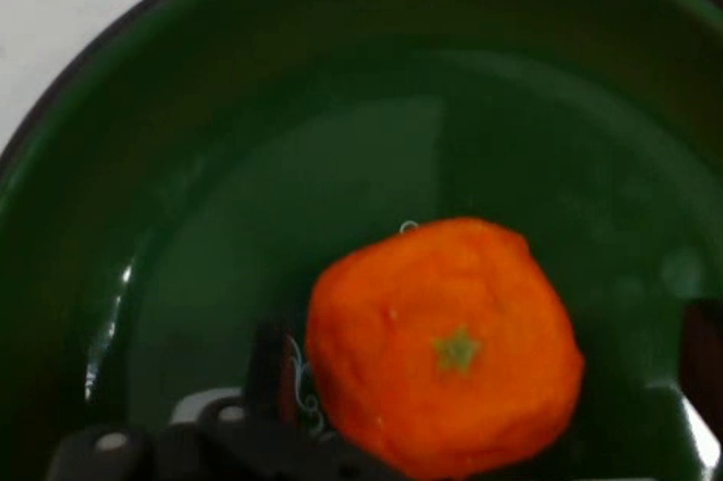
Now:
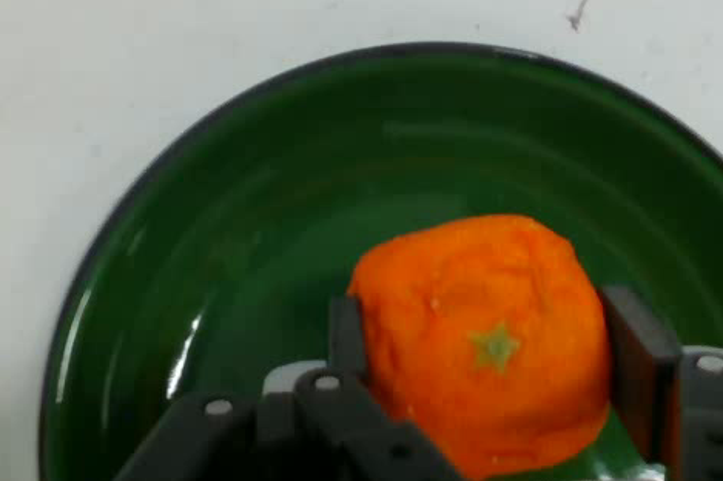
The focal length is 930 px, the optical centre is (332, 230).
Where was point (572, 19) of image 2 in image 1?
out of view
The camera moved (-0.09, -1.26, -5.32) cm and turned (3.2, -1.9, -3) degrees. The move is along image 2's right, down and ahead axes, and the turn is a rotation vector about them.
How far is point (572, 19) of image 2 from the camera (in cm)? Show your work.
In image 1: out of view, so can't triangulate
Depth by eye: about 31.2 cm
